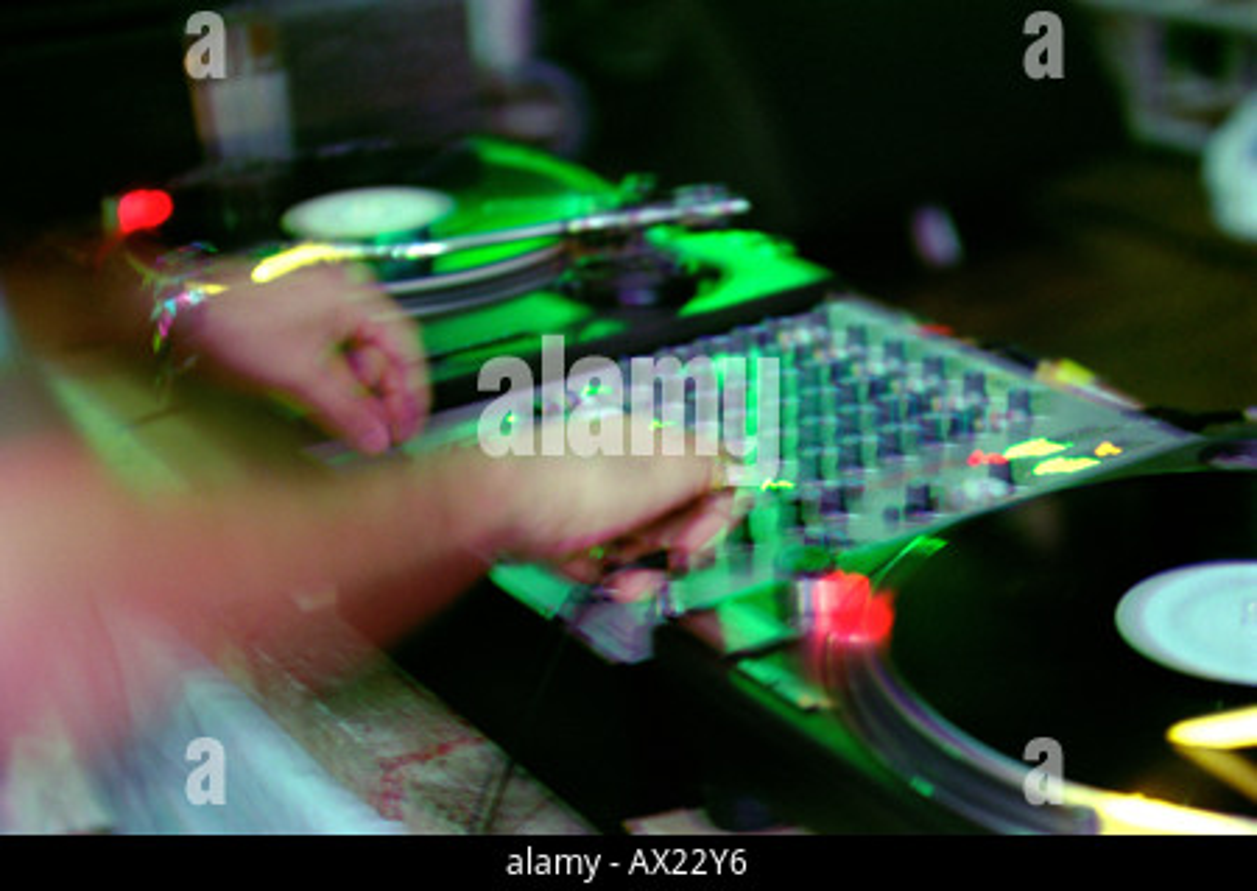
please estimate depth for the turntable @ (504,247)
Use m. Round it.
Estimated at 1.32 m.
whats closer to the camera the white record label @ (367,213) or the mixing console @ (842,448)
The mixing console is nearer.
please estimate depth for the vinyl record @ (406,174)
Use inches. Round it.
It's about 57 in away.
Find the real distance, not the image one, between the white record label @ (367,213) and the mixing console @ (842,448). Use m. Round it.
~0.41 m
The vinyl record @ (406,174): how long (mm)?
It's 276 mm long.
